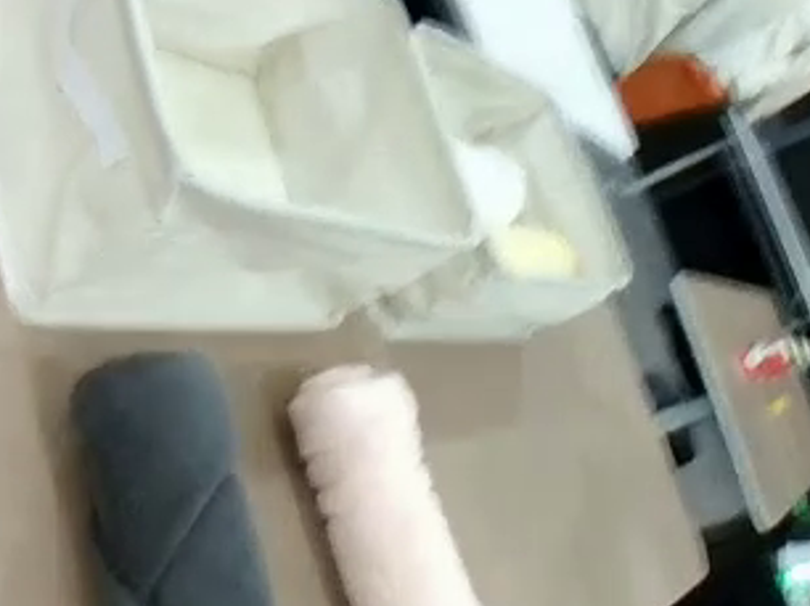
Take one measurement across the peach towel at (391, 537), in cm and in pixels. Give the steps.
Real size ≈ 7.0 cm
Edge pixels: (336, 557), (446, 518)
Size in the image = √((446 - 336)² + (557 - 518)²) = 117 px
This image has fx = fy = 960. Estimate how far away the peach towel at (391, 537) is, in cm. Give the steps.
Distance from the camera = focal length × real size / size in the image = 960 × 7.0 / 117 = 57.4 cm
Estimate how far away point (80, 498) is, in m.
0.439
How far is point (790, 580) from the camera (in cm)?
195.2
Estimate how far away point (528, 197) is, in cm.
93.3
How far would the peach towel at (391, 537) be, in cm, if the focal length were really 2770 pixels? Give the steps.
Distance from the camera = focal length × real size / size in the image = 2770 × 7.0 / 117 = 165.7 cm
